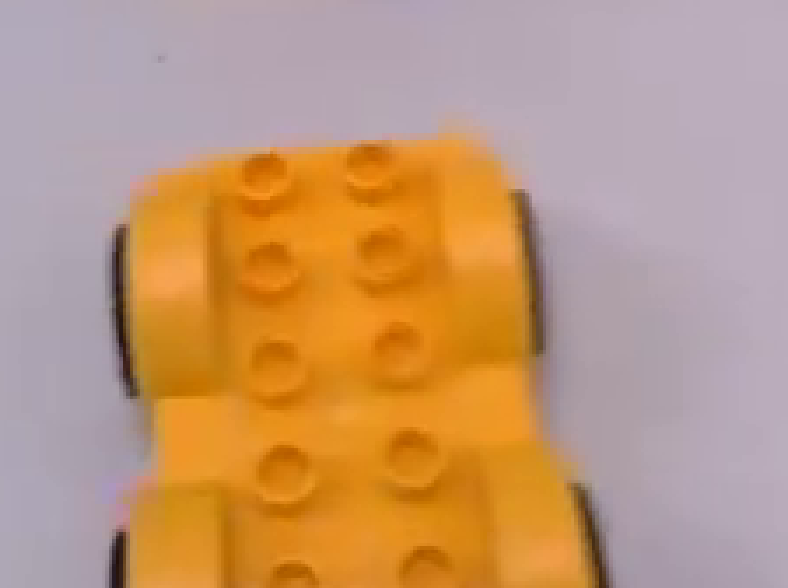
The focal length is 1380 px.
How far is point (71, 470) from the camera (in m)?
0.20
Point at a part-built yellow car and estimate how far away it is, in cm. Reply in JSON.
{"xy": [355, 561], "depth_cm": 17.3}
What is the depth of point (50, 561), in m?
0.20
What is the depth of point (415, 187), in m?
0.21
